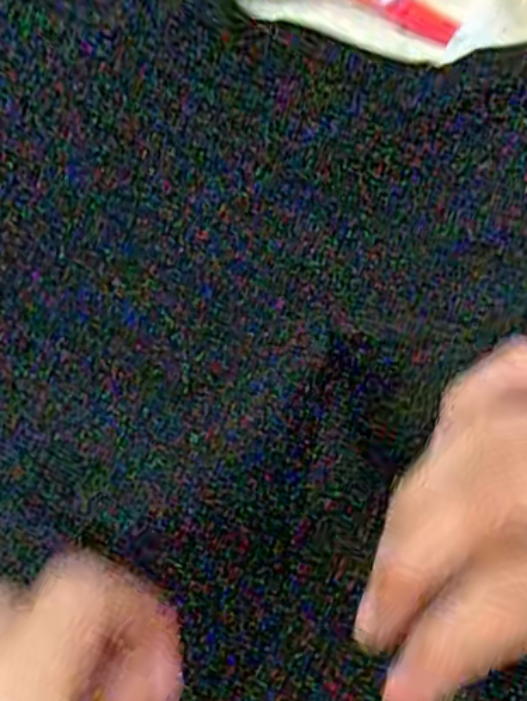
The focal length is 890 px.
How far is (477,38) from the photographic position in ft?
1.598

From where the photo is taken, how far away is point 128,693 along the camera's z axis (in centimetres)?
19.5

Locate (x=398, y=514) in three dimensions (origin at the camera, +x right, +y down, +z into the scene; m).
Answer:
(0.032, 0.039, 0.210)

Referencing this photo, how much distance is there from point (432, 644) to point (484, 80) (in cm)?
30.7

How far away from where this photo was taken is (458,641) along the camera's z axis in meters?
0.192

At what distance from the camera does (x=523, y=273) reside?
440 millimetres

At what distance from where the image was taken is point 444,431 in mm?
216

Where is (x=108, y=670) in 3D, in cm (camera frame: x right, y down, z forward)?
(-3.4, 7.2, 19.7)

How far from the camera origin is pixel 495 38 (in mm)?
481

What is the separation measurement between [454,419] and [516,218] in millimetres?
244

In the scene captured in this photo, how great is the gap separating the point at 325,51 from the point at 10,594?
0.340 meters

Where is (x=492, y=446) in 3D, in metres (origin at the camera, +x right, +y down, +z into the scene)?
(0.052, 0.022, 0.201)

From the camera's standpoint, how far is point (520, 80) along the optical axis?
0.420 metres

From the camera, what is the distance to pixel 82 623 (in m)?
0.202

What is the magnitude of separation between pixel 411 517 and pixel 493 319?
0.264m

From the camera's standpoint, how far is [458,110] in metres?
0.428
